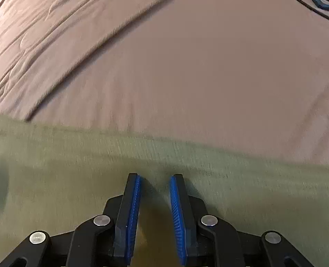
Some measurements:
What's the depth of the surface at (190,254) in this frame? 7.0 cm
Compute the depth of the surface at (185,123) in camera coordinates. 14.2 cm
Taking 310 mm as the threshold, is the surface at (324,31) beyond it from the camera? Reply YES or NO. NO
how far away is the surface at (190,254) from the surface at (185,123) 8.8 cm
